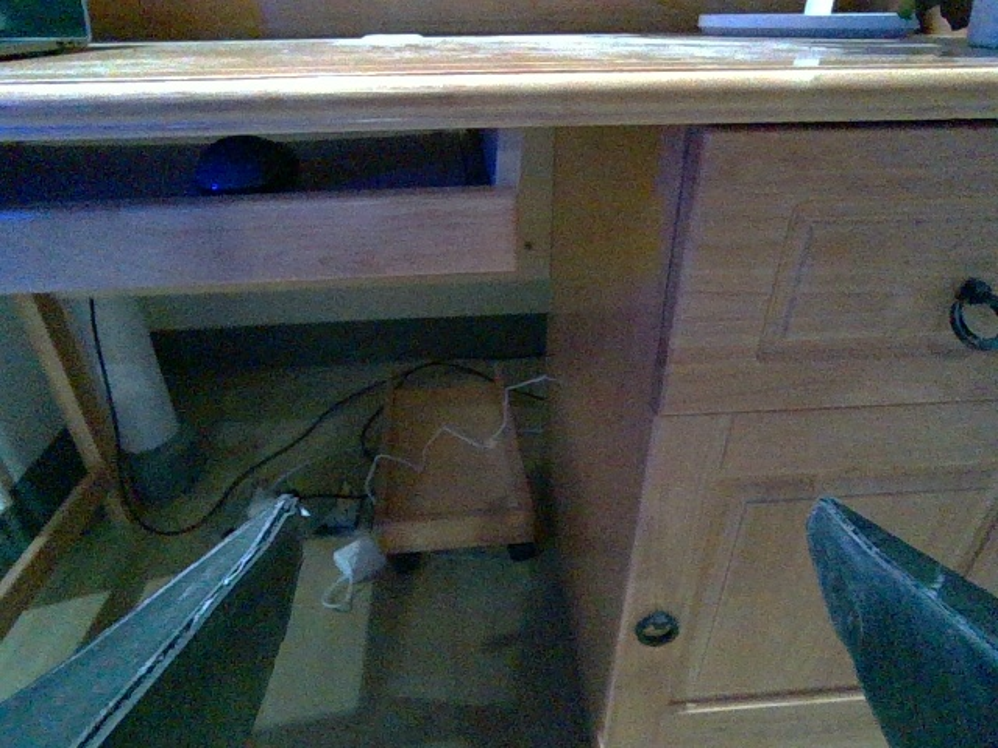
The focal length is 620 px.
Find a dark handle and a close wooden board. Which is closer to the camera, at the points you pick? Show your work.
Dark handle: at (657, 630), depth ≈ 58.6 cm
Close wooden board: at (306, 237), depth ≈ 33.9 cm
Compare the depths: 33.9 < 58.6
Closer: close wooden board
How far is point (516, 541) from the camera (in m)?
1.030
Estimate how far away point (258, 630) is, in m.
0.084
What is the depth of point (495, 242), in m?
0.354
